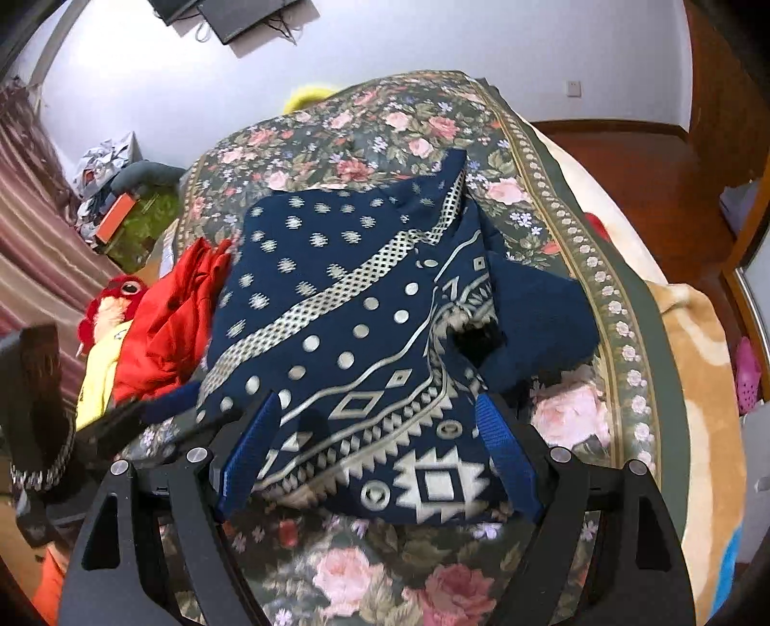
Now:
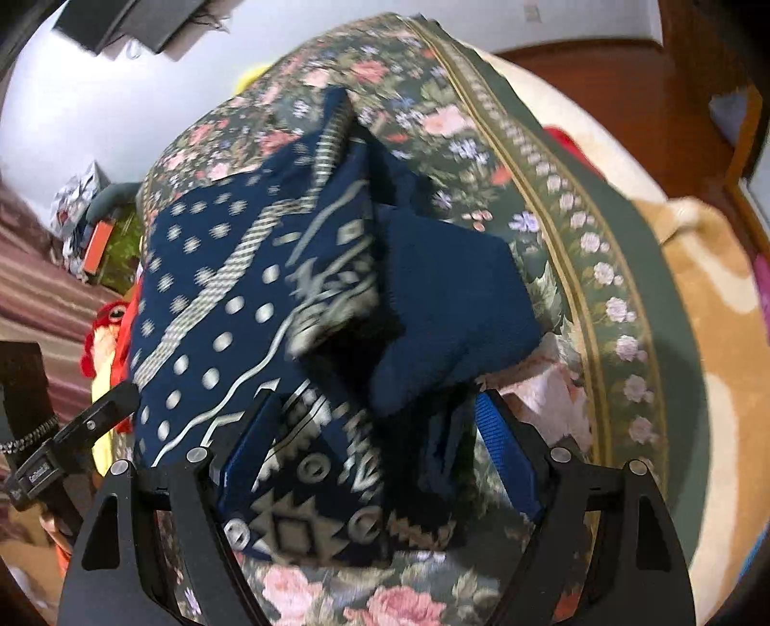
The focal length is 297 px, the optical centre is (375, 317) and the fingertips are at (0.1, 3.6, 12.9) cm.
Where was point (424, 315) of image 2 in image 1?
[523, 331]
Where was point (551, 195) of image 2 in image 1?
[589, 270]
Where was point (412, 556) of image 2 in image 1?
[471, 533]
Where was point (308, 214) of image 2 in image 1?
[434, 246]
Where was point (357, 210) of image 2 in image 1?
[480, 250]
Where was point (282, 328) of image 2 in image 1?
[419, 330]
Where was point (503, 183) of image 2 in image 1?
[553, 254]
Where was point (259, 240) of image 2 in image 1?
[395, 257]
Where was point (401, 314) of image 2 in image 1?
[504, 330]
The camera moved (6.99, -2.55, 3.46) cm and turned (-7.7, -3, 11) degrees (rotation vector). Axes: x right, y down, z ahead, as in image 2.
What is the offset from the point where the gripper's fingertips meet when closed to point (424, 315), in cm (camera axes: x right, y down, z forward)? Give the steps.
Same point in image 1: (523, 331)
Lens distortion: too large to triangulate
Depth ≈ 11.5 cm
Right of the camera = (x - centre x) × depth / focal length = (424 - 375) × 11.5 / 297 = 1.9 cm
Down from the camera = (y - centre y) × depth / focal length = (315 - 317) × 11.5 / 297 = -0.1 cm
From the fingertips = (right, down, depth) - fingertips = (1.9, -0.1, 11.5) - (0.1, 3.6, 12.9) = (1.8, -3.7, -1.4) cm
Would the fingertips close on that exact spot? no
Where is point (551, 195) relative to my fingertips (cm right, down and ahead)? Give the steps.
Same point in image 1: (589, 270)
Lens distortion: too large to triangulate
Depth ≈ 14.8 cm
Right of the camera ≈ 10.8 cm
Down from the camera ≈ -7.5 cm
From the fingertips = (right, down, depth) - fingertips = (10.8, -7.5, 14.8) - (0.1, 3.6, 12.9) = (10.7, -11.1, 1.9) cm
Would the fingertips close on that exact spot? no
